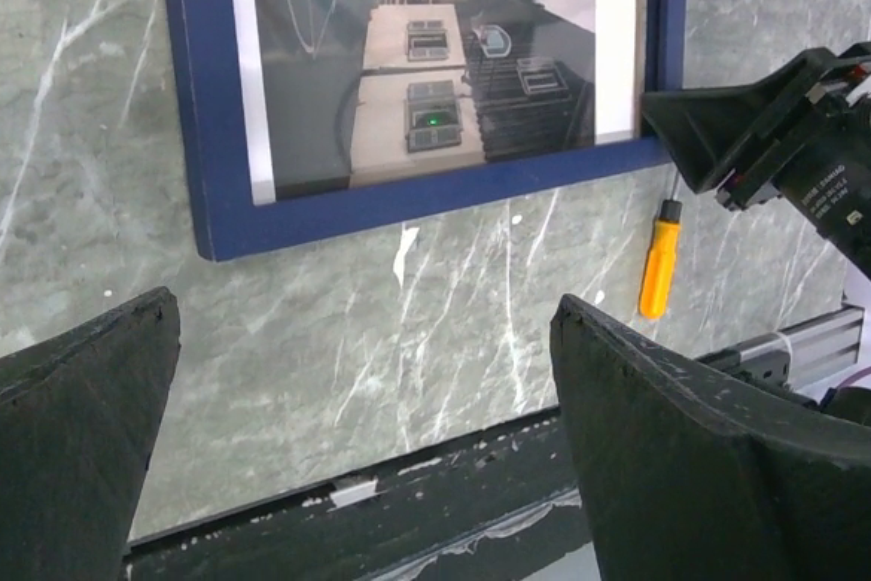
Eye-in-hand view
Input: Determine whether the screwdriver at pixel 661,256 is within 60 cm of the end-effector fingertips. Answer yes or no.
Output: Yes.
